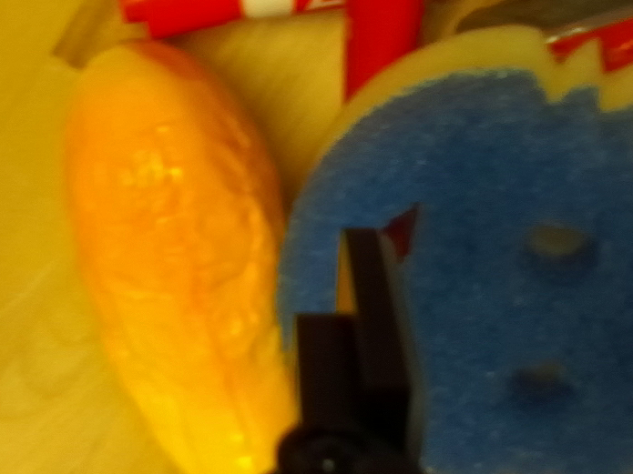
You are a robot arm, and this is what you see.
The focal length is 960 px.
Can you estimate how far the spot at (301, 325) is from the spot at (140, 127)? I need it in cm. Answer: 9.0cm
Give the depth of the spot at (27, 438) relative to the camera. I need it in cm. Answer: 28.5cm
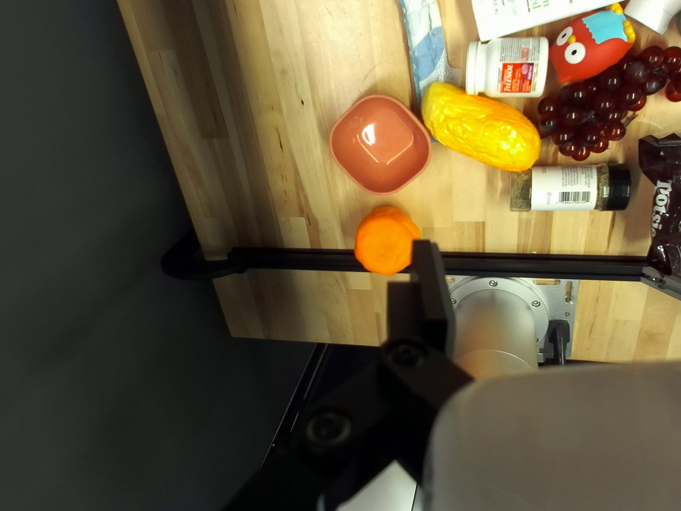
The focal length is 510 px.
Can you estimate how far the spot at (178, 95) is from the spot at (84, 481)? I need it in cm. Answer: 42.3cm
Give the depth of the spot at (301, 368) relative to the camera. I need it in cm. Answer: 105.9cm
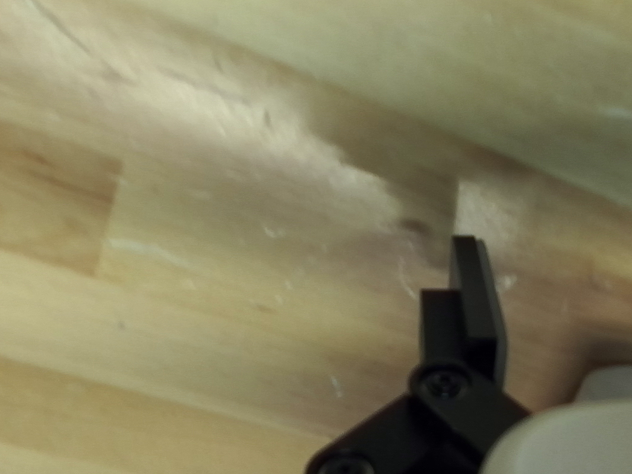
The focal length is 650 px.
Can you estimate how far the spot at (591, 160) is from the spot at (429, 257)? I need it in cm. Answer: 4.6cm
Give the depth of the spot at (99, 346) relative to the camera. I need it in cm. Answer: 18.2cm
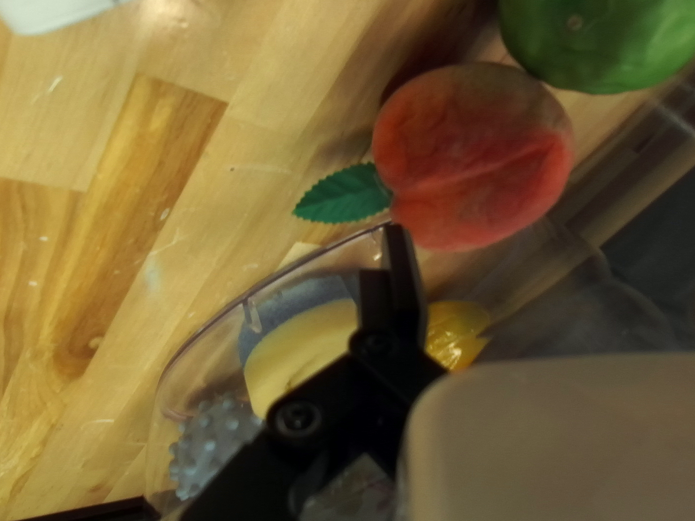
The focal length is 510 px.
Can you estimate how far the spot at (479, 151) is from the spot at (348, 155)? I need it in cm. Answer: 7.5cm
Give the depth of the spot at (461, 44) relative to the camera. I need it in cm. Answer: 21.5cm
